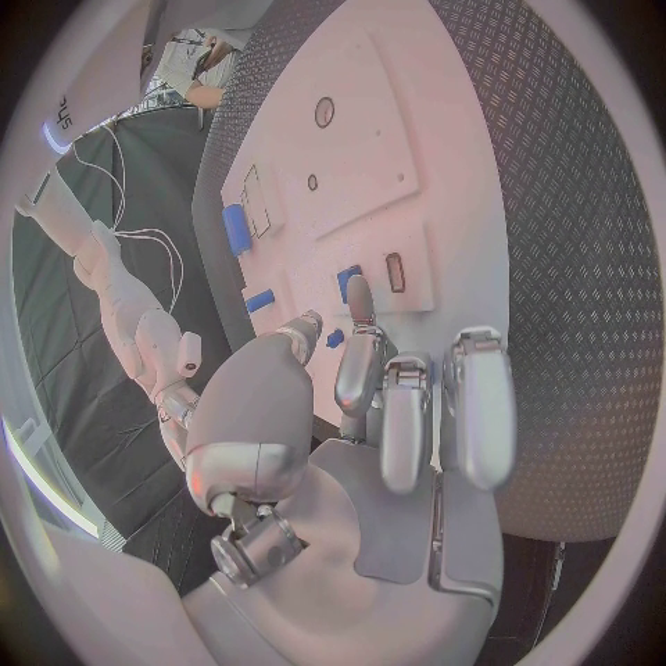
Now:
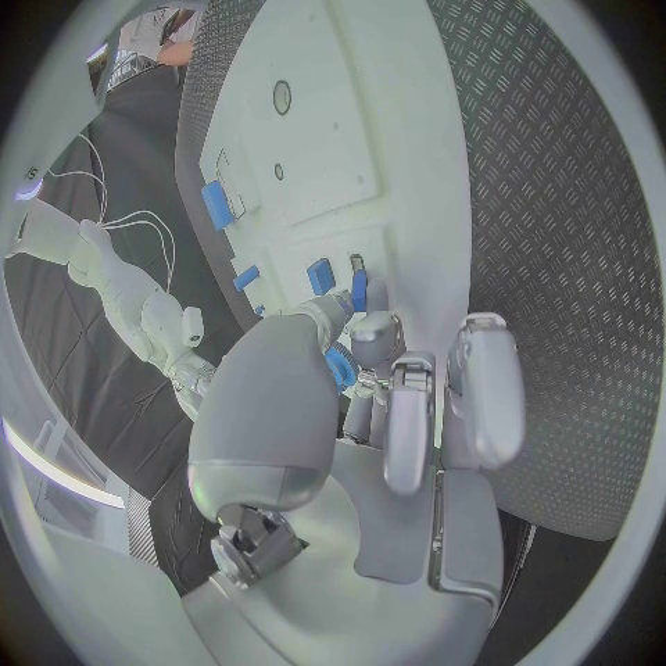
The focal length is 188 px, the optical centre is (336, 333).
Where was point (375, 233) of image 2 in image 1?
[414, 228]
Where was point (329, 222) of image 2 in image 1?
[362, 228]
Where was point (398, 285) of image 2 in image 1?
[436, 283]
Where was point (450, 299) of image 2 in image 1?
[489, 288]
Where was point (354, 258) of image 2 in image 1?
[390, 258]
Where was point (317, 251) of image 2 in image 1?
[346, 260]
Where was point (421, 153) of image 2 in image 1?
[454, 152]
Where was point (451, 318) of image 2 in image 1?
[491, 310]
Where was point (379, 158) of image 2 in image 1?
[417, 160]
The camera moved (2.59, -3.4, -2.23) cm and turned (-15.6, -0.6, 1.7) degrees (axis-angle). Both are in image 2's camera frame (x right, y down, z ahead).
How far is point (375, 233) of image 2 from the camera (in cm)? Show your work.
Match in image 1: (414, 228)
Lens distortion: too large to triangulate
Depth by eye ~ 11.5 cm
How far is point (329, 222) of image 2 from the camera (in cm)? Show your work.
Match in image 1: (362, 228)
Lens distortion: too large to triangulate
Depth by eye ~ 14.2 cm
